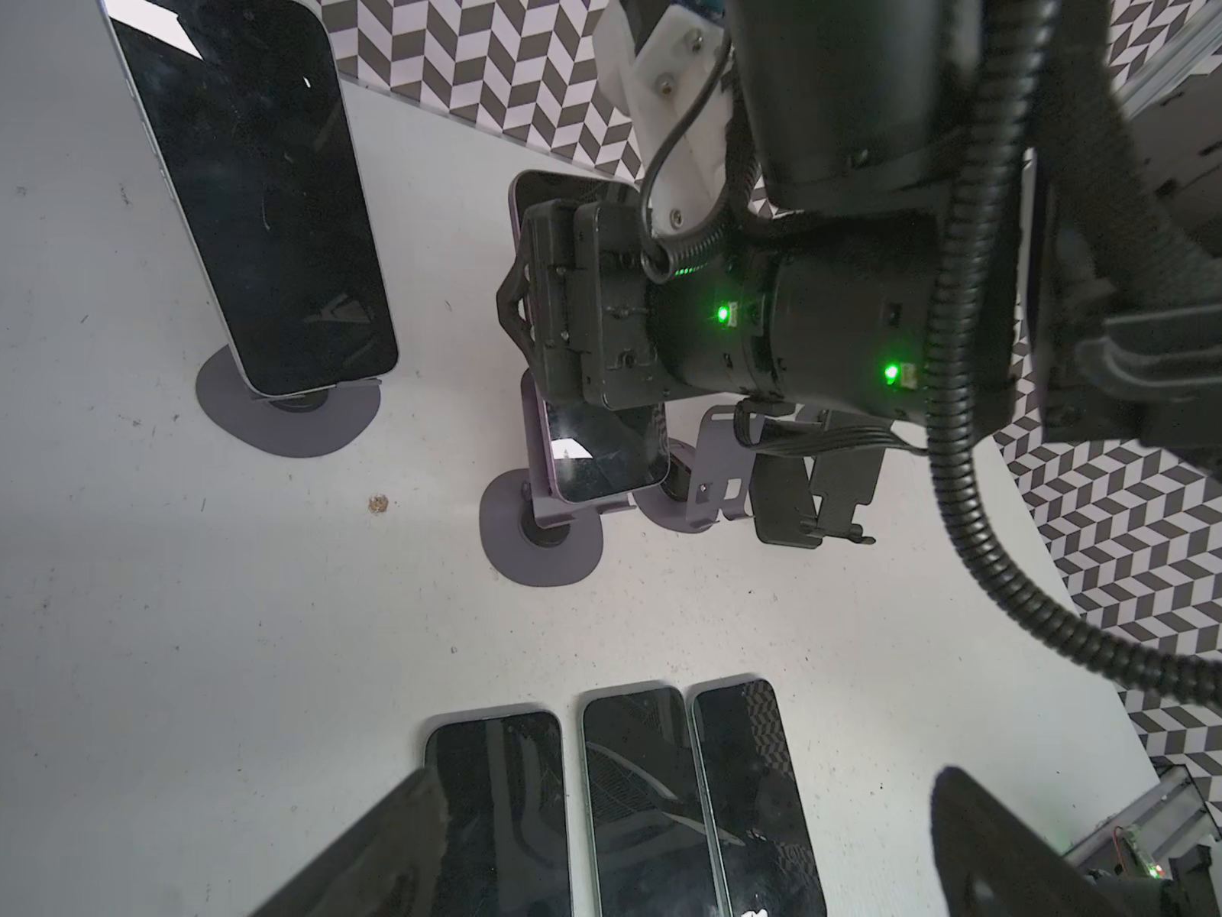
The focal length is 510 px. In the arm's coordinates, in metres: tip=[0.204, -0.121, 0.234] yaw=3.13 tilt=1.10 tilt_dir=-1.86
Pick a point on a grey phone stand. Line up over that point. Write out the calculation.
Grey phone stand: pixel (308, 425)
Where the gripper would land: (467, 827)
Error right in the picture ≈ -0.128 m
Error up in the picture ≈ 0.191 m
Picture right, in the arm's axes = (cos(yaw), sin(yaw)) = (cos(3.13), sin(3.13)) = (-1.000, 0.012)
Picture up, in the arm's axes = (-sin(yaw), cos(yaw)) = (-0.012, -1.000)
Move = error right · picture right + error up · picture up = -0.128 · (-1.000, 0.012) + 0.191 · (-0.012, -1.000) = (0.126, -0.193) m
Goal = tip + move = (0.204, -0.121) + (0.126, -0.193) = (0.330, -0.314) m
Distance to move = √(0.126² + (-0.193)²) = 0.230 m
Already lined up (within 0.02 m)? 0.230 ≥ 0.02, so no
